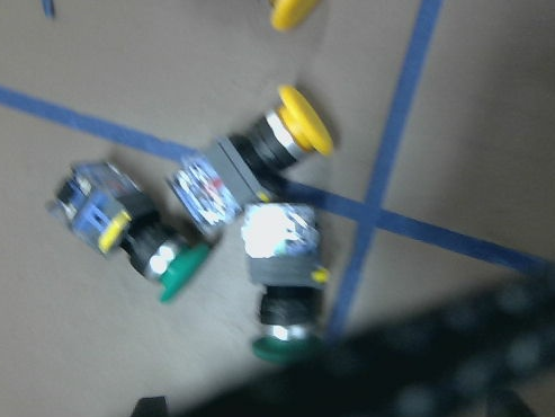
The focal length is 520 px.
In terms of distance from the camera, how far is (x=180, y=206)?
290 mm

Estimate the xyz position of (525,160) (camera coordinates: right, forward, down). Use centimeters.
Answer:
(12.2, 25.6, -2.3)

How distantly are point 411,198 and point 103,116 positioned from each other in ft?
0.568

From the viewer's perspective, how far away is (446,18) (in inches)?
9.96

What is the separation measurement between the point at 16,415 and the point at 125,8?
258 mm

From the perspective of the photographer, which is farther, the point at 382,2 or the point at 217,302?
the point at 217,302

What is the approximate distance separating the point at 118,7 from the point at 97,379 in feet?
0.707

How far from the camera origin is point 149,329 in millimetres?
306

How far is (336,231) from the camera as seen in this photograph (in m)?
0.277

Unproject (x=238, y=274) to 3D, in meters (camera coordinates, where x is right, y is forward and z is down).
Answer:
(-0.022, 0.290, 0.037)

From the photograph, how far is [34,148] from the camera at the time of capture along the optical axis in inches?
11.85

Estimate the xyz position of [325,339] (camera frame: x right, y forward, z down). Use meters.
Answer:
(0.027, 0.287, 0.073)

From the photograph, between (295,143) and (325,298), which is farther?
(325,298)

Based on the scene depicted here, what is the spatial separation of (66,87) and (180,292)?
13.1 centimetres

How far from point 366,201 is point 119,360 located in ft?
0.572

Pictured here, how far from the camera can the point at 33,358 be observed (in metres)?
0.323

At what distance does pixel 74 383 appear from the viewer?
1.051 feet

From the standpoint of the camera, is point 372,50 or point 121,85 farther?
point 121,85

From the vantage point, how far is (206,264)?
29.2 cm

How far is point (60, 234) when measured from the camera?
0.306 m

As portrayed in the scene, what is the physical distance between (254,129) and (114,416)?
19.7cm
